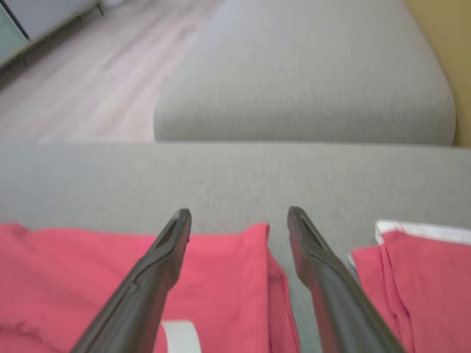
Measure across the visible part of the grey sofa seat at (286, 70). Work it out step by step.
Physical size ≈ 50.1 cm
Endpoints: (177, 68), (442, 73)
Apparent size = sqrt((442 - 177)^2 + (73 - 68)^2) = 265 px
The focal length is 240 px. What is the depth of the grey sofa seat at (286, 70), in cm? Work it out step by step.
Depth = focal length * physical size / apparent size = 240 * 50.1 / 265 = 45.4 cm
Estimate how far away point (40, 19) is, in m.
1.782
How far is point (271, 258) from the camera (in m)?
0.186
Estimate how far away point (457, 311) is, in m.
0.133
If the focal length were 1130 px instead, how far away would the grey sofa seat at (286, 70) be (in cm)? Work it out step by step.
Depth = focal length * physical size / apparent size = 1130 * 50.1 / 265 = 213.6 cm
